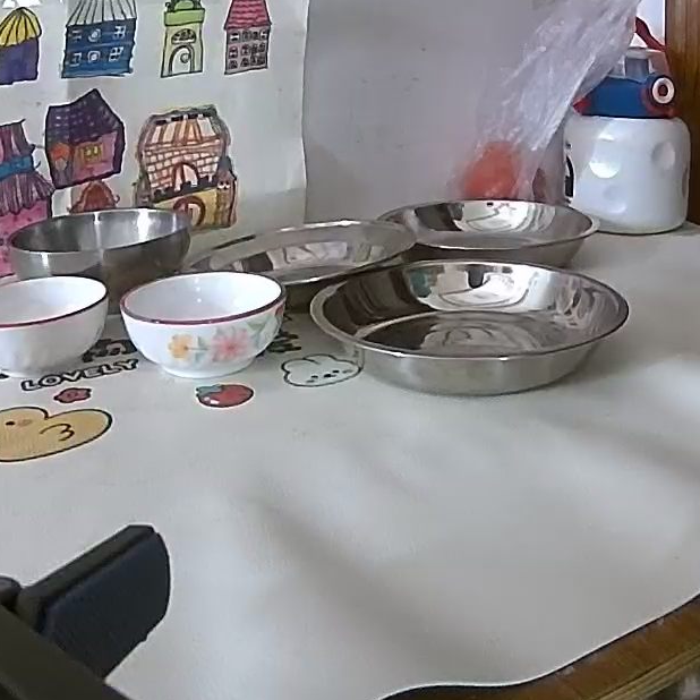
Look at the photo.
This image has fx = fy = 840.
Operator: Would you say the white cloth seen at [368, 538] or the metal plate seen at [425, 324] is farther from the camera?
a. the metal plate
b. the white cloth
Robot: a. the metal plate
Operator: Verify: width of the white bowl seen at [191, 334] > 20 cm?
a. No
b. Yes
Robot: a. No
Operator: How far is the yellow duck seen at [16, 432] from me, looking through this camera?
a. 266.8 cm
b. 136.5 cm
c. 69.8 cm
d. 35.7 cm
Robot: d. 35.7 cm
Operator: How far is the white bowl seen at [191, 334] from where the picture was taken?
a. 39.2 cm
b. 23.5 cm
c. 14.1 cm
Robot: a. 39.2 cm
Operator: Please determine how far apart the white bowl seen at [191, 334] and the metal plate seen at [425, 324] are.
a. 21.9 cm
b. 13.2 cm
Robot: b. 13.2 cm
